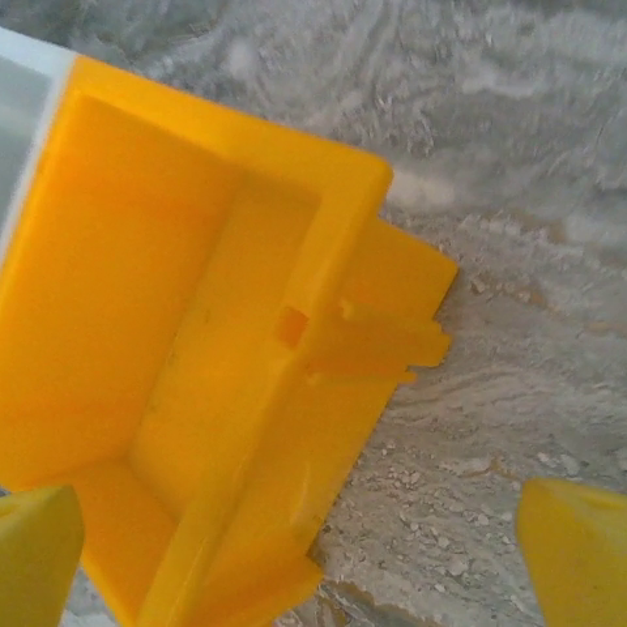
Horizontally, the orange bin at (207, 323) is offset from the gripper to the left.
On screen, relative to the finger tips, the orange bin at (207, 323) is higher.
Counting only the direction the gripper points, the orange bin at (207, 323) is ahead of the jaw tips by 126 millimeters.
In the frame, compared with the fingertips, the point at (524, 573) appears lower.
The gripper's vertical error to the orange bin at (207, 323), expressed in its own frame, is 24 millimeters down.
